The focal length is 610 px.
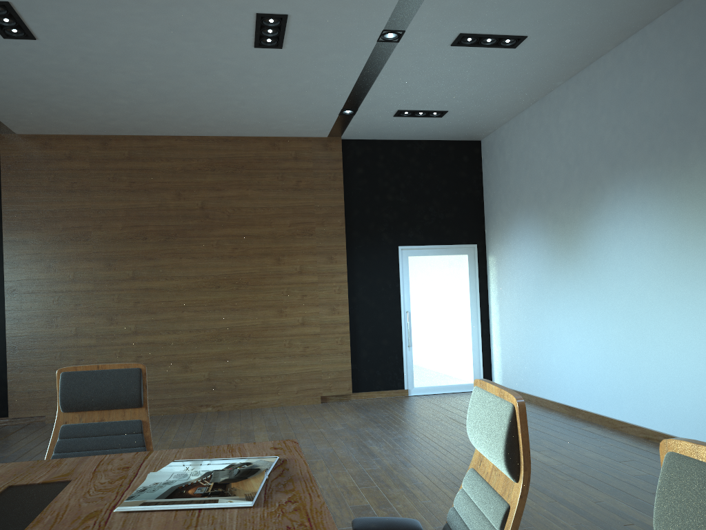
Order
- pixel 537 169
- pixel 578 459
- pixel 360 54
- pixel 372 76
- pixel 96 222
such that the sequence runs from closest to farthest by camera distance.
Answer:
pixel 578 459 → pixel 360 54 → pixel 372 76 → pixel 537 169 → pixel 96 222

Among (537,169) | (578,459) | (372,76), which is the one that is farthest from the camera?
(537,169)

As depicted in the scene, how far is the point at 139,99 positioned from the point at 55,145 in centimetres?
192

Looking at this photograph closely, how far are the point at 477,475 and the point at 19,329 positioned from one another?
7608 millimetres

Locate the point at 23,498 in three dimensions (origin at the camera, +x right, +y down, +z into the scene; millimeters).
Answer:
(-1022, 635, 1892)

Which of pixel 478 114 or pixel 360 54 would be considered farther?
pixel 478 114

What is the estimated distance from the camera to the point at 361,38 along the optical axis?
5.44 meters

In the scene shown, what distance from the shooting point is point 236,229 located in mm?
8313

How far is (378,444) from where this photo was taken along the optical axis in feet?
19.2

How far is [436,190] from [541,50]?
3244 mm

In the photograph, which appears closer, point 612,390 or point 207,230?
point 612,390

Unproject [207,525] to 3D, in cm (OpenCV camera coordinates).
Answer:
(-38, 60, 157)

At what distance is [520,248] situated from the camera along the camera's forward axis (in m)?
7.98

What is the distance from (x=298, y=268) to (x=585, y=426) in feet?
13.8

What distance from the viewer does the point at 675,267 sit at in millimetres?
5192

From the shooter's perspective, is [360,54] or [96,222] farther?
[96,222]

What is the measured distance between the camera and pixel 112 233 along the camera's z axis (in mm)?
8015

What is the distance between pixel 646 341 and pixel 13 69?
644 centimetres

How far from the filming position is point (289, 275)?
843 centimetres

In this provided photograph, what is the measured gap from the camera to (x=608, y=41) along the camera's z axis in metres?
5.74

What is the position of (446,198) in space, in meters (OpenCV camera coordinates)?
(1.38, -1.40, 8.99)

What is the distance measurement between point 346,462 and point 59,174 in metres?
5.48

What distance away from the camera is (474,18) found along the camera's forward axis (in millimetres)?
5158
